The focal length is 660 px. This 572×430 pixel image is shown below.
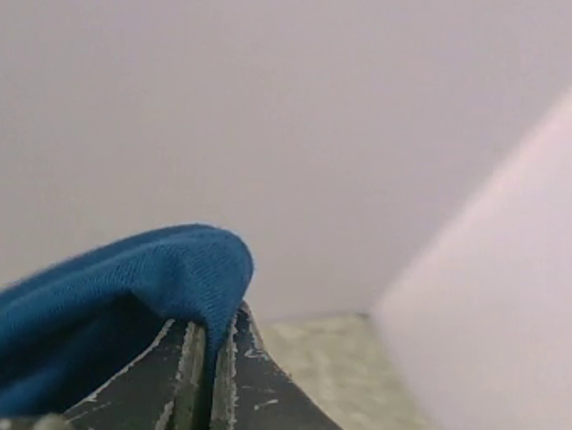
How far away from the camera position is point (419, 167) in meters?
0.835

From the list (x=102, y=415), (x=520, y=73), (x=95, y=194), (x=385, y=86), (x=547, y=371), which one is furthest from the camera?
(x=547, y=371)

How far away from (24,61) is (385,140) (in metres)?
0.417

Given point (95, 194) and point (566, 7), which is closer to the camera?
point (95, 194)

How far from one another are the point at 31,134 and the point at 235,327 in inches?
18.00

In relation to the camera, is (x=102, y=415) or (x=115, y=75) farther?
(x=115, y=75)

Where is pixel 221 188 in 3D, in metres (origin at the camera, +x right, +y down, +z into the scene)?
(-0.067, -0.028, 0.687)

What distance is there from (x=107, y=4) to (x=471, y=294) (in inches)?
27.15

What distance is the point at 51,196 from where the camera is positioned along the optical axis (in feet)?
1.911

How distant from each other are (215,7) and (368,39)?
6.64 inches

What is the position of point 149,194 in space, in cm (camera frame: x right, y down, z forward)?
(-13.5, -2.0, 64.4)

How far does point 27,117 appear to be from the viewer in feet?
1.670

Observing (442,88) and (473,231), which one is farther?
(473,231)

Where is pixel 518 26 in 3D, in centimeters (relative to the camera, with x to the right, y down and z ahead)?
(24.3, -19.8, 71.0)

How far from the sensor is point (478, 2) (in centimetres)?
65.2

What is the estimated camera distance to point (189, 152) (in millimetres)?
624

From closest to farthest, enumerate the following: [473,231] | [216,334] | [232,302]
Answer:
[216,334] → [232,302] → [473,231]

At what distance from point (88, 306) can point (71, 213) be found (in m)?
0.475

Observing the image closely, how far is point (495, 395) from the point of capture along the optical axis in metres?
0.934

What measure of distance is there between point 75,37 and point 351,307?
70.0 cm

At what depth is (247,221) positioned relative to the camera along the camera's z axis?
0.752m

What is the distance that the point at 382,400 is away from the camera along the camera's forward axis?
38.74 inches

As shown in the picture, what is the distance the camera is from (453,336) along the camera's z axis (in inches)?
38.94
